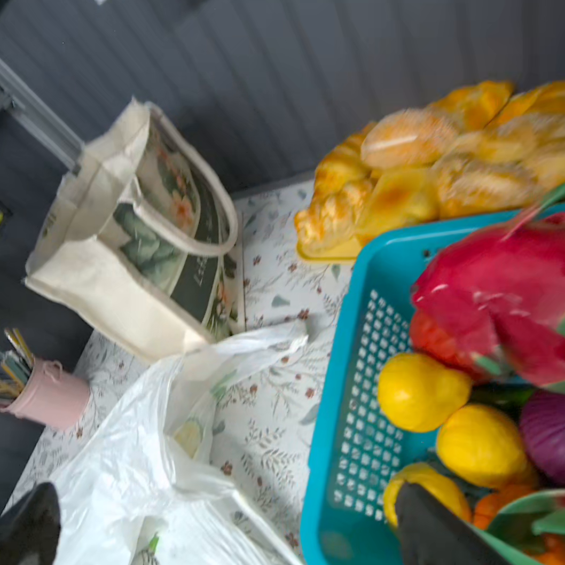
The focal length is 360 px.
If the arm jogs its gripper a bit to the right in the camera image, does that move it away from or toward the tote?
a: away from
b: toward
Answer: a
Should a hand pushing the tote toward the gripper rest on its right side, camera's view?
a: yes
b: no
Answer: b
